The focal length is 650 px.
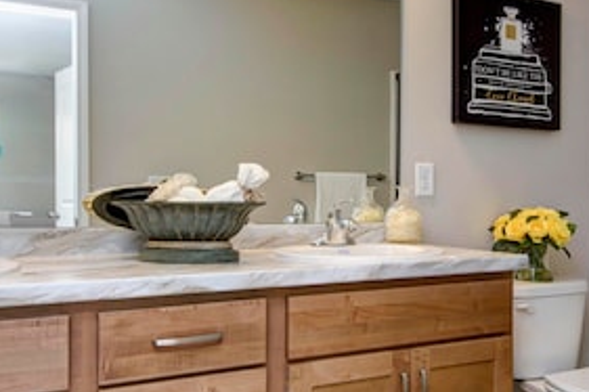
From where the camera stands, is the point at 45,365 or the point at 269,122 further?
the point at 269,122

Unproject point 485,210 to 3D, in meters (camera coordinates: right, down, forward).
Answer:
(0.70, 0.05, 2.32)

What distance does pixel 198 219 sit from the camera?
1563 millimetres

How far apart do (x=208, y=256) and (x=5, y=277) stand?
0.42 metres

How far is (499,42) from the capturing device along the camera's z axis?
2.32 m

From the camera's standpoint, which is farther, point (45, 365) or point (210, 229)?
point (210, 229)

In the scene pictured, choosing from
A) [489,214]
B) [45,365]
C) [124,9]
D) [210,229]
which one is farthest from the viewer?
[489,214]

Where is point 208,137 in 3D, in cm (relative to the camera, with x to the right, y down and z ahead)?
(-24, -17, 196)

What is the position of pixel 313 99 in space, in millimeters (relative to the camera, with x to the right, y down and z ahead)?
(70, -308, 2122)

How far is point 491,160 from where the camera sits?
2.34 metres

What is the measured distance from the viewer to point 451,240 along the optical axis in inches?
89.1

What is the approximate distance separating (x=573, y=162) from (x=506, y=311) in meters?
1.09

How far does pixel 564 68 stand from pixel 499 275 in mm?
1222

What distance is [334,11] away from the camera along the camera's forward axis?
7.06 feet

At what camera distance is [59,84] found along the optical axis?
1.83 m

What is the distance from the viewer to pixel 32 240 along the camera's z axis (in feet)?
5.84

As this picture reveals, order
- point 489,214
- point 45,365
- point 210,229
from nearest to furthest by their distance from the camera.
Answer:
point 45,365 < point 210,229 < point 489,214

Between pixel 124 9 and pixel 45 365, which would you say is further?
pixel 124 9

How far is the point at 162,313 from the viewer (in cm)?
132

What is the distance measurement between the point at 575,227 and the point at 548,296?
404mm

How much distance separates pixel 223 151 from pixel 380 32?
0.68 metres

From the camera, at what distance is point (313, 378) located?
4.74 ft

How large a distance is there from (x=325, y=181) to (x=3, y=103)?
0.92 m
